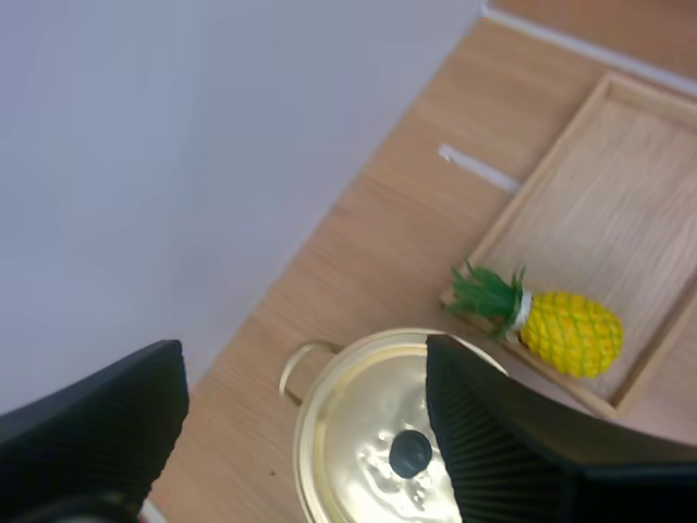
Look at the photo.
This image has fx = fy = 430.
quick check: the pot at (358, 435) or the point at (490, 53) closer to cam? pot at (358, 435)
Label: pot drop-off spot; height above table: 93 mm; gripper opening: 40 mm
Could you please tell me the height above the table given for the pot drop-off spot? The height given for the pot drop-off spot is 93 mm above the table.
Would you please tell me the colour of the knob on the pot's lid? Black or very dark
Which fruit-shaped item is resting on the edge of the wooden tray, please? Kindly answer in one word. Pineapple
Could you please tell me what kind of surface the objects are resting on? A light wood-look surface
